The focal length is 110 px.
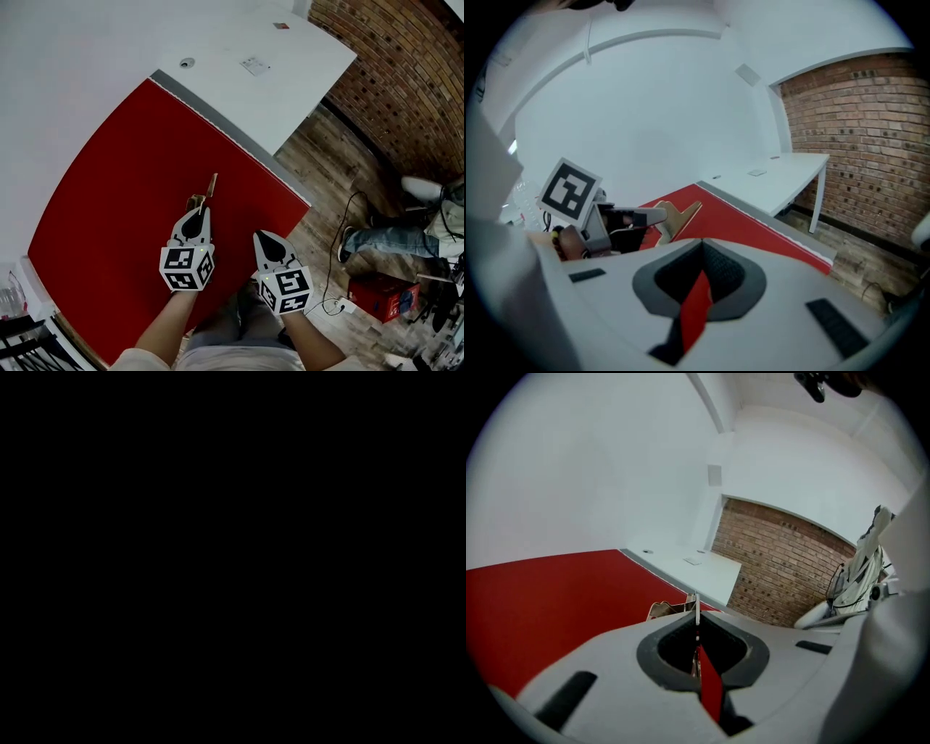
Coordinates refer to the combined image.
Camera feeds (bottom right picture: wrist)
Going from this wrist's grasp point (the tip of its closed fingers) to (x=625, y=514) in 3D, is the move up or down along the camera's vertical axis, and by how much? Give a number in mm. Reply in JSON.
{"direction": "up", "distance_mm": 287}

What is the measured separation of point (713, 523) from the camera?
1256mm

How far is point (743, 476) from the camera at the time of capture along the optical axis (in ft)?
3.31

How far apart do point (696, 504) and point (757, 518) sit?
0.74 meters

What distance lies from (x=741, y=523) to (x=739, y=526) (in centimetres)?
4.4

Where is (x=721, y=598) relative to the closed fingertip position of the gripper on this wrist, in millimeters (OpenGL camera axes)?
(77, -97, -283)

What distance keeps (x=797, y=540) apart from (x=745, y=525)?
25.14 inches

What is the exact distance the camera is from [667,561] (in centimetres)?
59.3

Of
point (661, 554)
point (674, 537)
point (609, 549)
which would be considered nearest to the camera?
point (609, 549)

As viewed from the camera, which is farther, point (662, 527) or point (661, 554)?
point (662, 527)

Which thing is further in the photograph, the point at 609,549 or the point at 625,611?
the point at 609,549

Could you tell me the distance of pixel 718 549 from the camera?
55.96 inches

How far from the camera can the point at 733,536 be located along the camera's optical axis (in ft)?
4.31

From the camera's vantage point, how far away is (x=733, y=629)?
0.07 m

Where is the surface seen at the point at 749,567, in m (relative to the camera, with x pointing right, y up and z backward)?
(0.625, -0.117, -1.271)

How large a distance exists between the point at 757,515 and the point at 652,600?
1.36 meters

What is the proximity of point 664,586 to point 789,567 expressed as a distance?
137.1 cm

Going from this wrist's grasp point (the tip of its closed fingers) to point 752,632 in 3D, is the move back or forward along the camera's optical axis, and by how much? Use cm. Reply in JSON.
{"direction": "back", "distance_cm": 4.9}

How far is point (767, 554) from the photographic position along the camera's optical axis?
116.4 cm

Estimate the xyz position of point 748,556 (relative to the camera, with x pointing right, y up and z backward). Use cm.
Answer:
(61.0, 1.7, -126.1)

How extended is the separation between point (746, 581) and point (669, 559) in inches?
42.05

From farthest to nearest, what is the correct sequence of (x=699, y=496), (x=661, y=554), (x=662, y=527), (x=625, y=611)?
(x=699, y=496), (x=662, y=527), (x=661, y=554), (x=625, y=611)

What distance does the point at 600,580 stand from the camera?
274mm

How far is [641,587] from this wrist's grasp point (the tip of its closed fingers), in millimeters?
289

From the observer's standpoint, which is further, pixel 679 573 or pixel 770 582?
pixel 770 582

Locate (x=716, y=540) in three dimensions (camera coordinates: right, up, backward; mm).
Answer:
(231, 229, -1418)

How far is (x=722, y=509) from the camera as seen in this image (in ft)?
4.33
